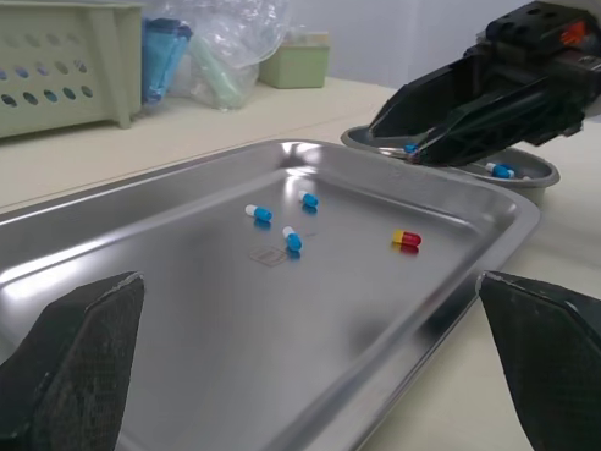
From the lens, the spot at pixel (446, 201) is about 33 centimetres away.
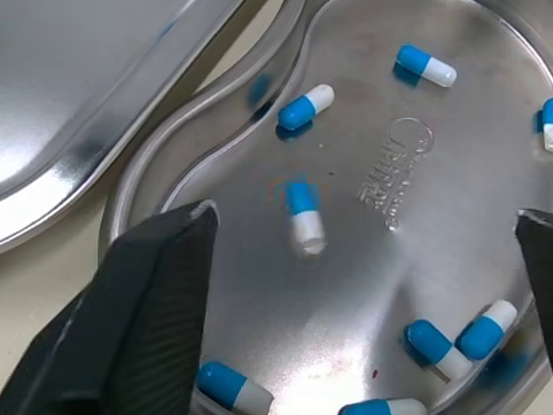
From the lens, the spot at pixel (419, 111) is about 18 centimetres away.
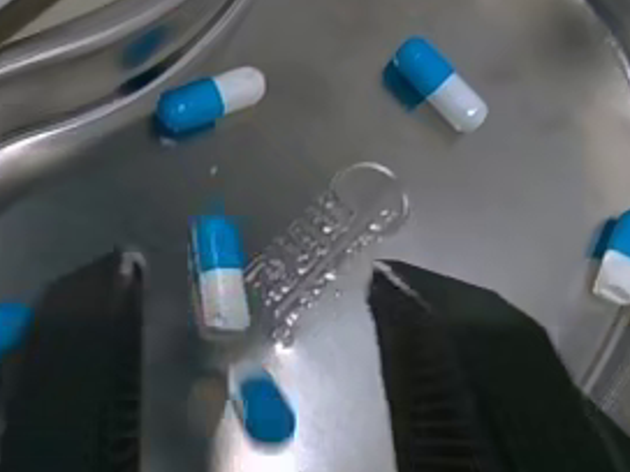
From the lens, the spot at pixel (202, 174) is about 17 centimetres away.
